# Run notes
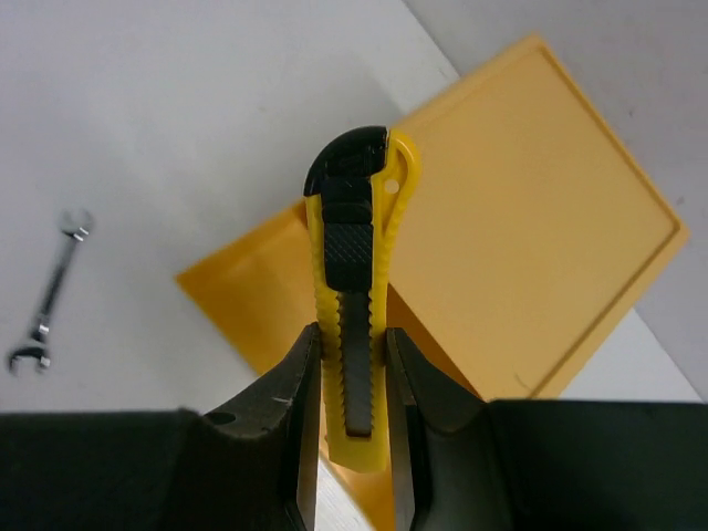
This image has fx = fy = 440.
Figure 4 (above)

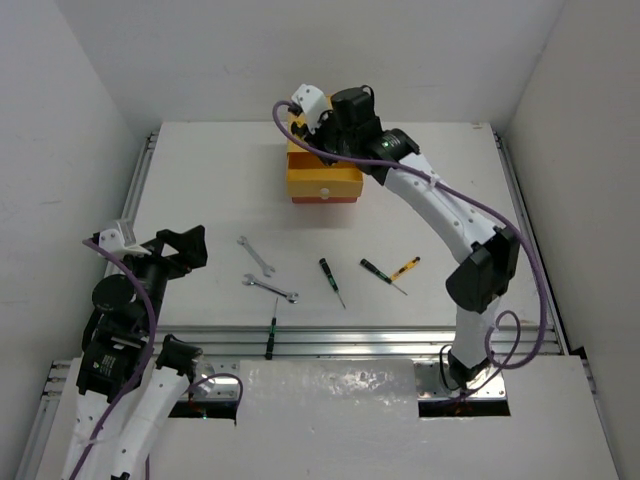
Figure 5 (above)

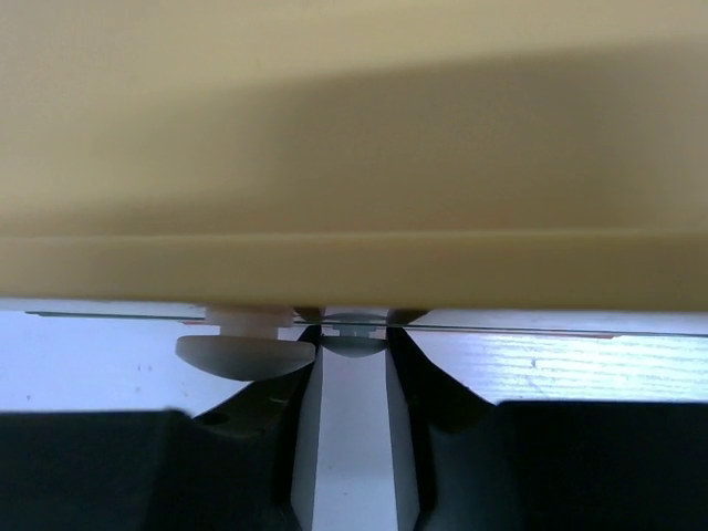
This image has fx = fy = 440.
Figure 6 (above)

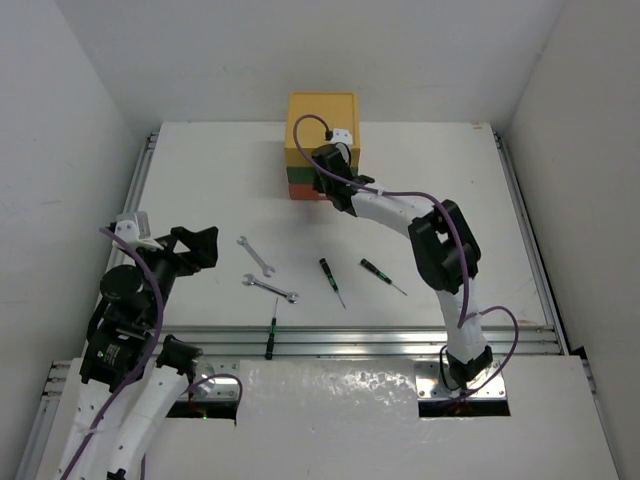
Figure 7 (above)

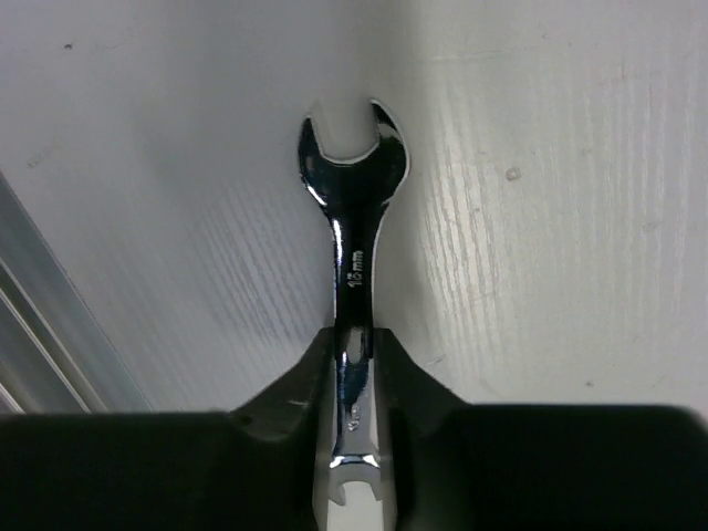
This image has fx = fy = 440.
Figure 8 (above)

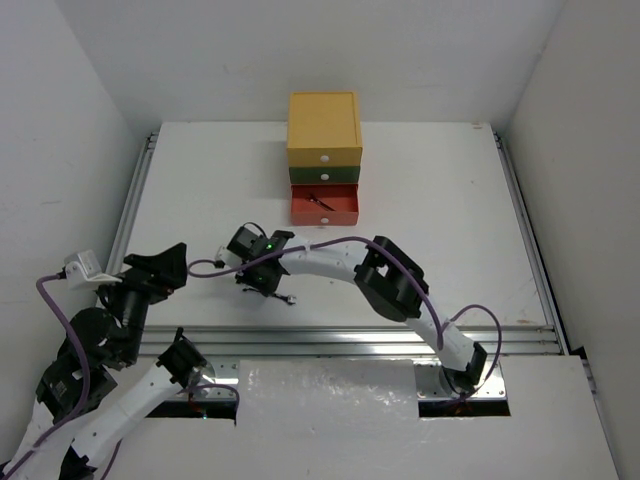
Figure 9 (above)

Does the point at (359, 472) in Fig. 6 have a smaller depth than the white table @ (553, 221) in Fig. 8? No.
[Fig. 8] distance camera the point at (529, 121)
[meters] 0.119 meters.
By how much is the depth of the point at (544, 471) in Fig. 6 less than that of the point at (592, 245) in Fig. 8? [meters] 0.102 meters.
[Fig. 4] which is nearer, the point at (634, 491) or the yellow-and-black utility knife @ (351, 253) The point at (634, 491).
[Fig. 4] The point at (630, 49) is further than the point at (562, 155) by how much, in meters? 0.110 meters.
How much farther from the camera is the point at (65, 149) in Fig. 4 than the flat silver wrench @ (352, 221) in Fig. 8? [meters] 0.286 meters.
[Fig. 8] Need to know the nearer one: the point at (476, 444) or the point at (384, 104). The point at (476, 444).
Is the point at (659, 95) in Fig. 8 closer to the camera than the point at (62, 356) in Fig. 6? Yes.
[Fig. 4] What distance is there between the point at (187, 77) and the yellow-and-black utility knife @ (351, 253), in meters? 0.418 meters.
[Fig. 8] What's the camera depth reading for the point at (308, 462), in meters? 0.063 meters.
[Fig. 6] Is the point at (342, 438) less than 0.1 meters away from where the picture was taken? No.
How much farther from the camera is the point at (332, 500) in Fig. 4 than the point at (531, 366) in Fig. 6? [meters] 0.180 meters.
